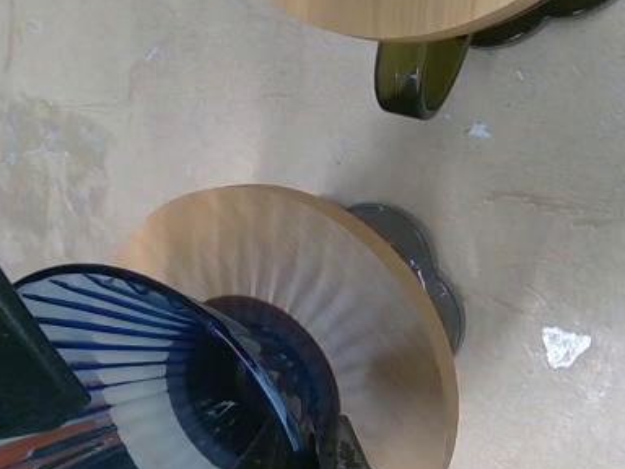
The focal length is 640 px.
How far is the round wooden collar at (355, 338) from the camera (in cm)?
17.9
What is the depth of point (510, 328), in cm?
24.5
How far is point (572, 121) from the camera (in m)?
0.215
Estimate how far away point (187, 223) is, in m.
0.181
